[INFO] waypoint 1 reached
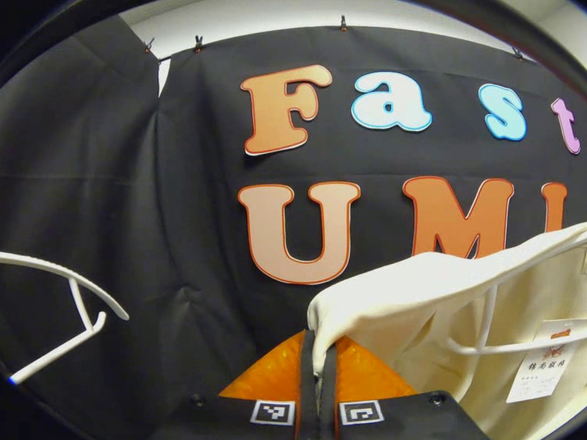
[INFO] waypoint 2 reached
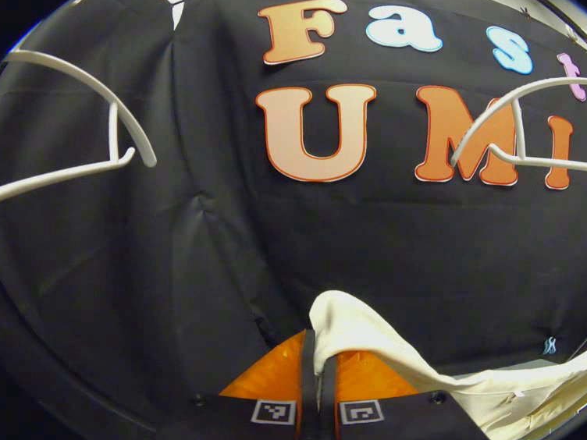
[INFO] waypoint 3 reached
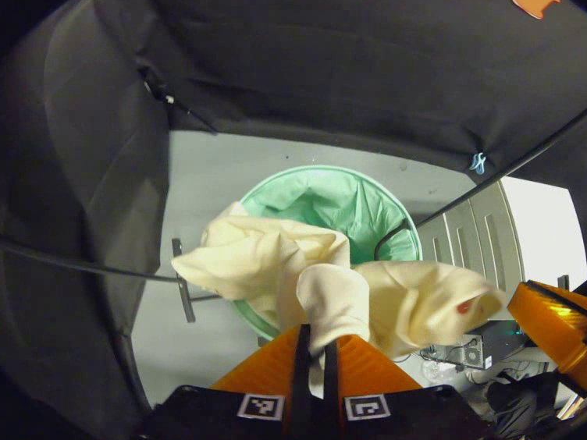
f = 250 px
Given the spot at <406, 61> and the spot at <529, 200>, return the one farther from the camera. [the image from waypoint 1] The spot at <406, 61>.
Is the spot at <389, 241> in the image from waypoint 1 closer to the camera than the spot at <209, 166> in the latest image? Yes.
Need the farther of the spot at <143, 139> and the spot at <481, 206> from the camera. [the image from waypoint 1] The spot at <143, 139>.
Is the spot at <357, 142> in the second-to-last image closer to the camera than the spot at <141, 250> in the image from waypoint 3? Yes.
